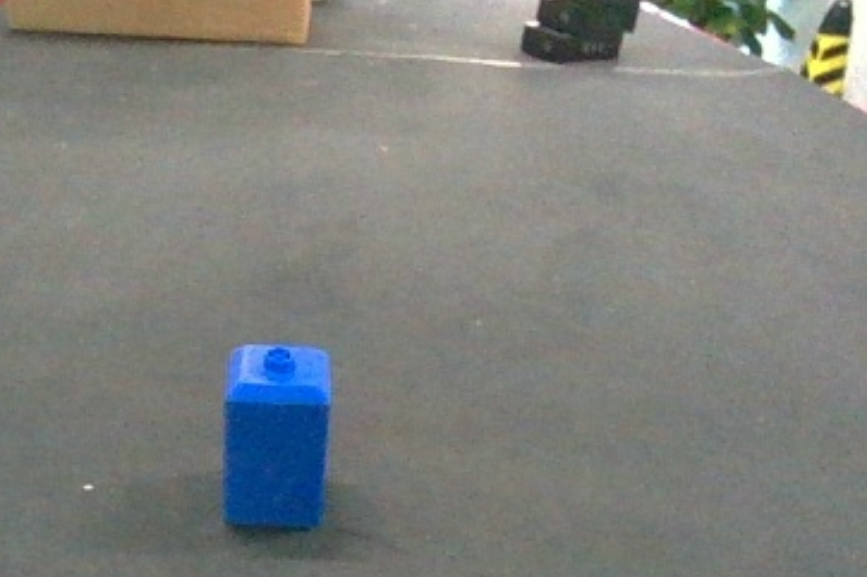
open gripper how much for the blue block near (276,384)?
[A] 44 mm
[B] 5 mm
[C] 10 mm
[D] 21 mm
-> [A]
How long is the blue block near (276,384), as best you can tell?
[A] 265 mm
[B] 147 mm
[C] 82 mm
[D] 475 mm
-> [C]
